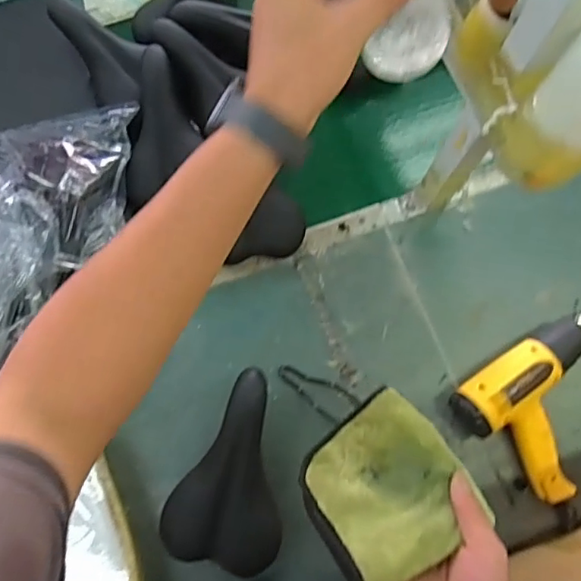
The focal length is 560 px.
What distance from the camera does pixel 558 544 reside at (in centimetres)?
82.1

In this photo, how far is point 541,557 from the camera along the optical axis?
82.0 centimetres

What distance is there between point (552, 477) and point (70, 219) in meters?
0.770

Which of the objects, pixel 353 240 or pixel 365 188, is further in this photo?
pixel 365 188

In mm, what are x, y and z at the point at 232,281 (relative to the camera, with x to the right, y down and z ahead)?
(-93, -16, 882)

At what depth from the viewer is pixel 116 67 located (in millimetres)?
918

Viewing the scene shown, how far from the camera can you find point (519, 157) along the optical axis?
651 mm

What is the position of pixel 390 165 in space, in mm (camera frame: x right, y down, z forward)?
(216, -272, 1222)

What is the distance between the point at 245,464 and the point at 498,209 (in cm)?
56.3

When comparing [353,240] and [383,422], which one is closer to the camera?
[383,422]

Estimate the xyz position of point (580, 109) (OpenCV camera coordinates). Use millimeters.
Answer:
(284, -179, 561)

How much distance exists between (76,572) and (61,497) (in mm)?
478

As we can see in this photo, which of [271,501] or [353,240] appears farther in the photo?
[353,240]

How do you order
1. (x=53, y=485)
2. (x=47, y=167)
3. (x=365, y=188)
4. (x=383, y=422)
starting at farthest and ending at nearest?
(x=365, y=188) → (x=47, y=167) → (x=383, y=422) → (x=53, y=485)

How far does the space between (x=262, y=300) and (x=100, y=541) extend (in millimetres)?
400

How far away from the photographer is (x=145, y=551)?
0.813 m

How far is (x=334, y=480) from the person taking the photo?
546 mm

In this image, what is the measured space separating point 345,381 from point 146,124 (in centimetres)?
51.5

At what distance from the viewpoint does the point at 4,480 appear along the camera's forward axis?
0.961ft

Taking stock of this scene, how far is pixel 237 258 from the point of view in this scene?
0.878 meters

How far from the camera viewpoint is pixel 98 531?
0.738 meters

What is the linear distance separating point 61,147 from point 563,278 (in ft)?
2.629

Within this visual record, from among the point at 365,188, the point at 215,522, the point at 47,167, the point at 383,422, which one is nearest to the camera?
the point at 383,422
